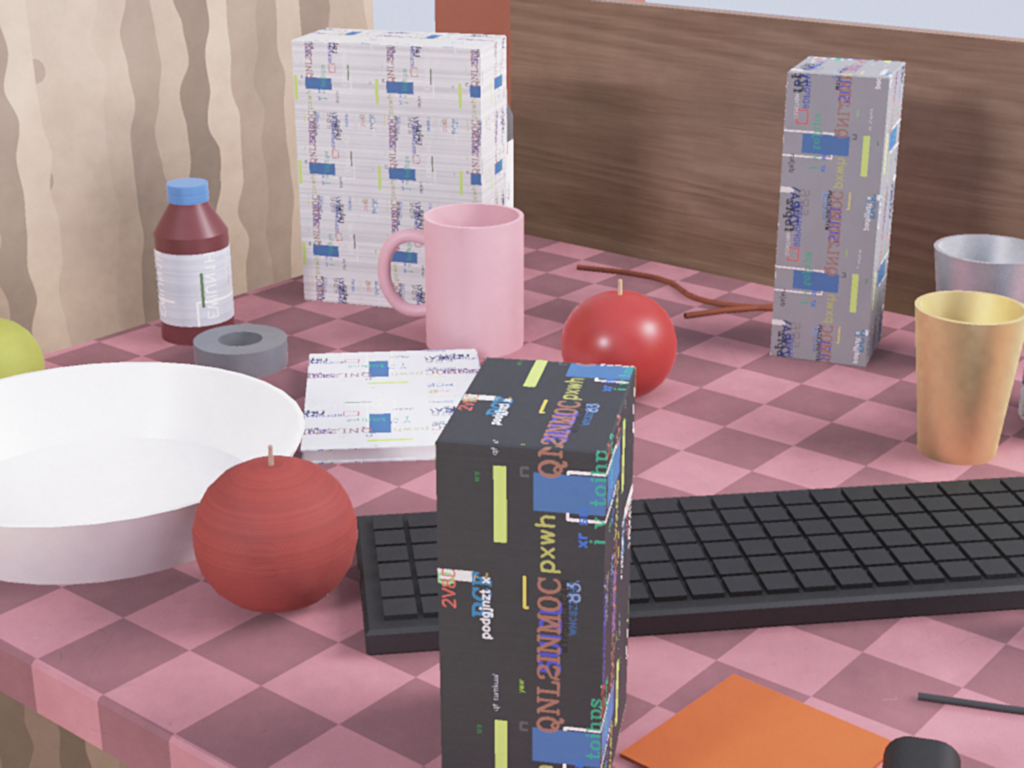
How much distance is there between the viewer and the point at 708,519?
0.846m

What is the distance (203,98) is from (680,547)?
0.748 meters

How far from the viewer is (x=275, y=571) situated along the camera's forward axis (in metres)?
0.745

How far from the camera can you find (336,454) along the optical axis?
95.9 cm

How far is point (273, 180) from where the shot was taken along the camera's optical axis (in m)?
1.462

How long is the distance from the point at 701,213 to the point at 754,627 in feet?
2.317

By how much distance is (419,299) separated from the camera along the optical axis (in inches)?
48.71

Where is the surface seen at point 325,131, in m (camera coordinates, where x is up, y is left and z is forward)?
(0.196, 0.145, 1.210)

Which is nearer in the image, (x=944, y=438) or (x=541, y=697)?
(x=541, y=697)

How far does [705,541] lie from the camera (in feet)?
2.697

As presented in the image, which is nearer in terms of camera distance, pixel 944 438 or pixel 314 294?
pixel 944 438

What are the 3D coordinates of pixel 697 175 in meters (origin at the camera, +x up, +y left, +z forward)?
(0.189, -0.168, 1.407)

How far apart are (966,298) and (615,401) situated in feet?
1.450

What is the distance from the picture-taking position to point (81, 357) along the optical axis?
1139 millimetres

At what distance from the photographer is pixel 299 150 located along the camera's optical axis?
1.222 metres

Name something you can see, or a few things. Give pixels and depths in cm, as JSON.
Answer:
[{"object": "tile", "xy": [755, 734], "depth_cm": 67.9}, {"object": "book", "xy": [382, 403], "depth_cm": 102.6}]

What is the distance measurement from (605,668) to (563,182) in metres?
0.951

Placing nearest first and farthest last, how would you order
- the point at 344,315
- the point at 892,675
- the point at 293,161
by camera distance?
the point at 892,675
the point at 344,315
the point at 293,161
